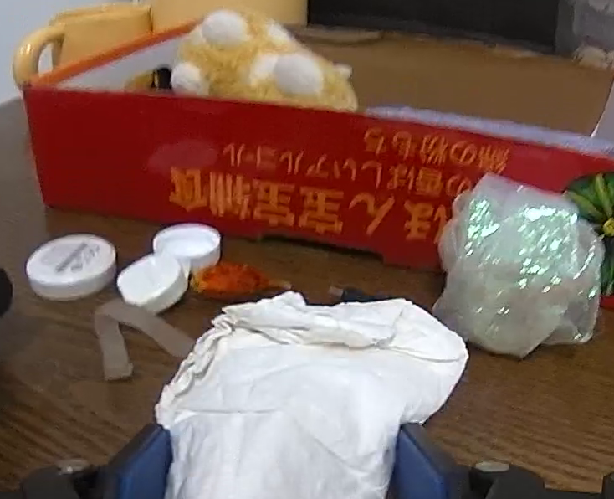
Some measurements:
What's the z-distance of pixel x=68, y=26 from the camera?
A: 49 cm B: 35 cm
A
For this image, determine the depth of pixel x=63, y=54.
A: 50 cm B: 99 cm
A
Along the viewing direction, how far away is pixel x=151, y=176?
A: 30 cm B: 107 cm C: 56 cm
A
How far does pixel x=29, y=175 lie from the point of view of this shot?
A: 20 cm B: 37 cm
B
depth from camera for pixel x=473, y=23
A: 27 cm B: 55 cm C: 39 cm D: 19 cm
B
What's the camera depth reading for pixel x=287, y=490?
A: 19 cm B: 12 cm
B
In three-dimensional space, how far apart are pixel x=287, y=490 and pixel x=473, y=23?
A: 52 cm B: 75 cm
A
